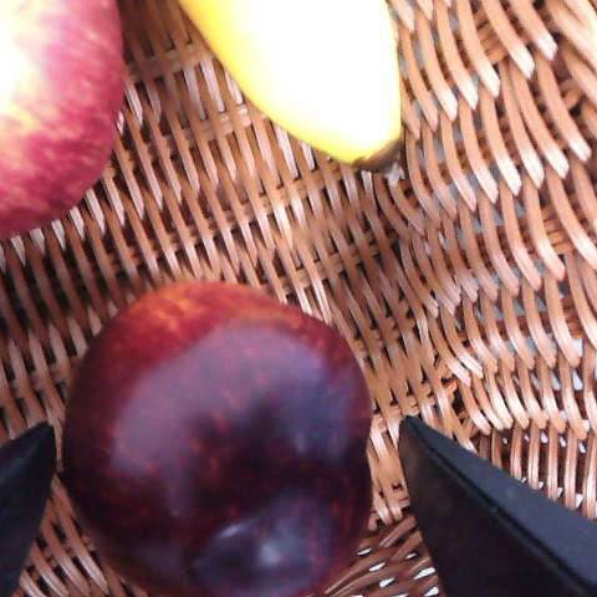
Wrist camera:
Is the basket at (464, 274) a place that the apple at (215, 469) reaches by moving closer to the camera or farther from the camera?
Farther
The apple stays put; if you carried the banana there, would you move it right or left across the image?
Left
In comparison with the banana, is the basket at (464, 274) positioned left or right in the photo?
Right
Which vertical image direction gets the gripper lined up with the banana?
Up
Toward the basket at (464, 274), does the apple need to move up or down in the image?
Up
